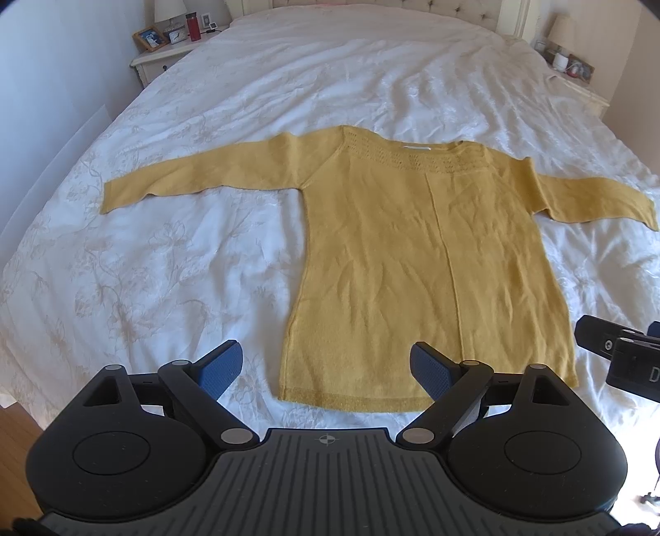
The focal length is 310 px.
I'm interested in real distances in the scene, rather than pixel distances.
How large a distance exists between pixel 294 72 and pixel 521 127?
63.1 centimetres

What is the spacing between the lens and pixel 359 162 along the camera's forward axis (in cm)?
51.4

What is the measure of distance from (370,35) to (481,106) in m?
0.575

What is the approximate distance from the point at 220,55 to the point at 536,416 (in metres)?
1.140

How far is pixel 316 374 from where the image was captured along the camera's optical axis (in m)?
0.332

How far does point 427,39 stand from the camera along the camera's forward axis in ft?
2.999

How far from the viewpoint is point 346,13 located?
1022 mm

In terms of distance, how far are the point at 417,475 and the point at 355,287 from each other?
346 millimetres

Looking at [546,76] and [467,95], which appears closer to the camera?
[467,95]

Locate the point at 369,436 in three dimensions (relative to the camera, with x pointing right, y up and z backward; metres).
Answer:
(0.010, -0.036, -0.061)

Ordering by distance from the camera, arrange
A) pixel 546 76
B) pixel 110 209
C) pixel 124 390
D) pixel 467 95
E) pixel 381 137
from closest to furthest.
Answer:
pixel 124 390 → pixel 110 209 → pixel 381 137 → pixel 467 95 → pixel 546 76

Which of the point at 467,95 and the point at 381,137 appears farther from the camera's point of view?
the point at 467,95

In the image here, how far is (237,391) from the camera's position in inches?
12.74

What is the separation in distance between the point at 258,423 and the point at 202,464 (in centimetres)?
29.2

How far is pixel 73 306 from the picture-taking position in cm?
32.5

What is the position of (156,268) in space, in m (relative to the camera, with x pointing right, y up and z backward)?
(-0.244, 0.010, -0.395)

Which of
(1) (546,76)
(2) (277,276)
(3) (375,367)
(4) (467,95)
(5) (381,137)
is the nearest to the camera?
(3) (375,367)

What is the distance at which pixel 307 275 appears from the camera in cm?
40.0

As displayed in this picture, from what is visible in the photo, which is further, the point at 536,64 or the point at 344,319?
the point at 536,64

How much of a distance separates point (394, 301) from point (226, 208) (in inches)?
11.43

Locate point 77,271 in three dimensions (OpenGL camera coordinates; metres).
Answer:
(-0.377, 0.006, -0.351)

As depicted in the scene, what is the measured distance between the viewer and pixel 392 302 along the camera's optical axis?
0.383 m

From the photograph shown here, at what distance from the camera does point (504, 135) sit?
585mm
